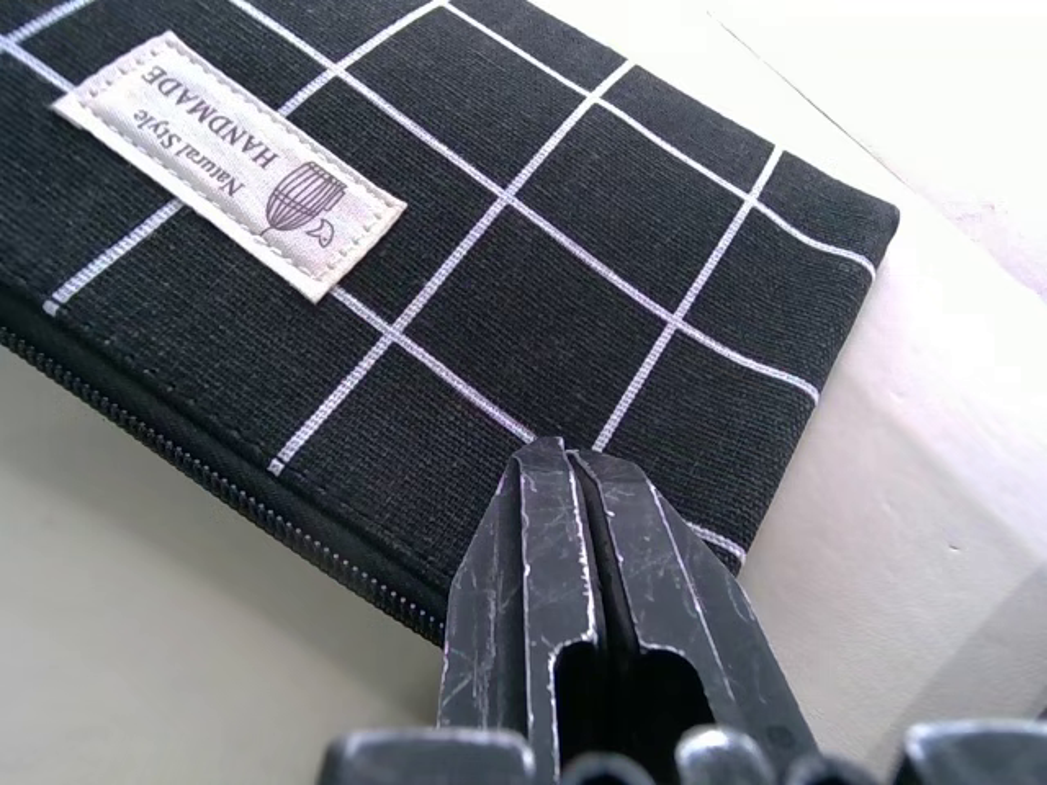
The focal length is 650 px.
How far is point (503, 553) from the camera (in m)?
0.068
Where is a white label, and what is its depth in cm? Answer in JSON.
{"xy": [229, 162], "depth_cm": 11.1}
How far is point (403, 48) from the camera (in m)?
0.133
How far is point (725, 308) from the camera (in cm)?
12.5
